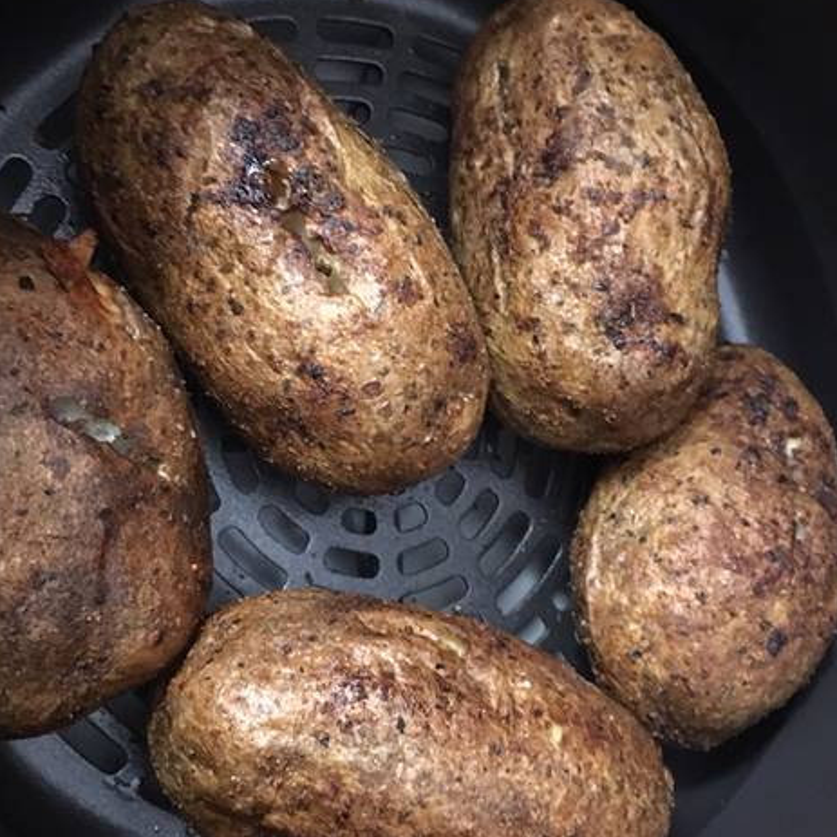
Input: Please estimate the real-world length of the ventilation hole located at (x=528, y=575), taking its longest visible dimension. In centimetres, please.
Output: Roughly 2.3 centimetres.
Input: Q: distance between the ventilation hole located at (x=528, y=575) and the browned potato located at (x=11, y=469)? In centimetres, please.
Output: Roughly 15.5 centimetres.
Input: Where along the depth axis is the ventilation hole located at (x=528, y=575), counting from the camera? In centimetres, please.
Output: Roughly 57.1 centimetres.
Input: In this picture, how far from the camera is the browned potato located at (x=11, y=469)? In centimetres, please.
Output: Roughly 46.4 centimetres.
